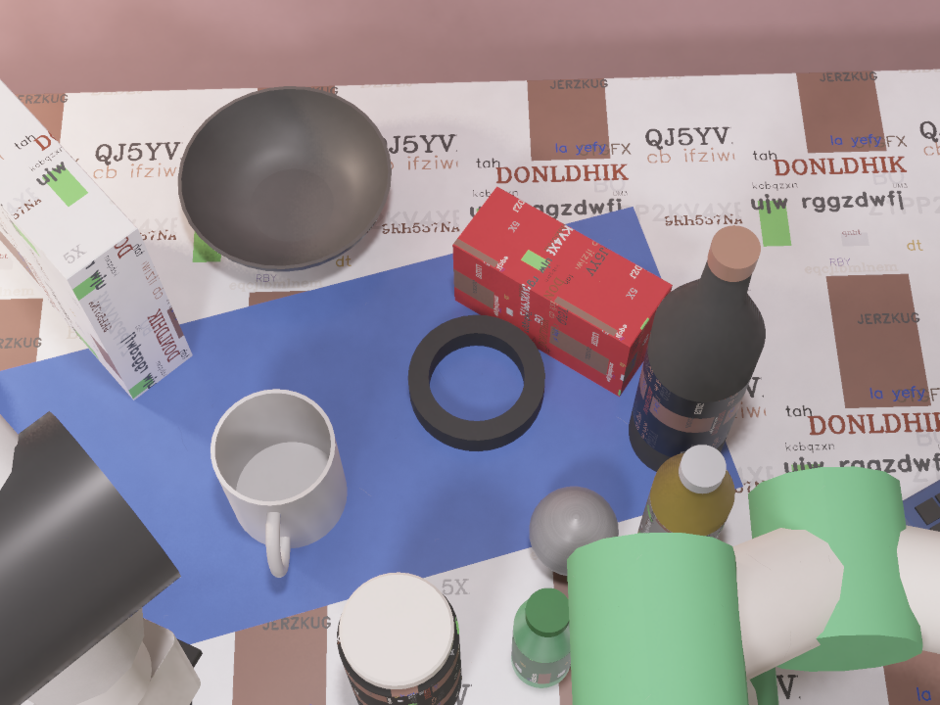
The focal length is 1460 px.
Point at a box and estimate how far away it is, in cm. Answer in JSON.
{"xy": [557, 289], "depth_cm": 110.1}
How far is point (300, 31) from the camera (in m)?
1.467
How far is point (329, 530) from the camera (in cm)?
112.0
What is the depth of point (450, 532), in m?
1.121
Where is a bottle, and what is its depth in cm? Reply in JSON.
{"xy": [541, 638], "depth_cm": 96.8}
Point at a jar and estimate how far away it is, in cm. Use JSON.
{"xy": [400, 642], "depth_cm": 93.2}
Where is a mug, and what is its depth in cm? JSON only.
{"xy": [280, 466], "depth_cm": 114.0}
